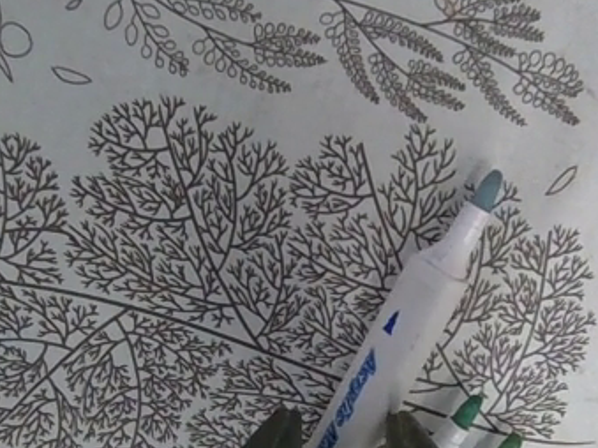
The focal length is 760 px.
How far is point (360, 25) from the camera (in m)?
0.13
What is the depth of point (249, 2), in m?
0.13
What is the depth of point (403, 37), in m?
0.14
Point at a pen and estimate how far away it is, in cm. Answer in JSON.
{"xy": [426, 291], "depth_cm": 14.9}
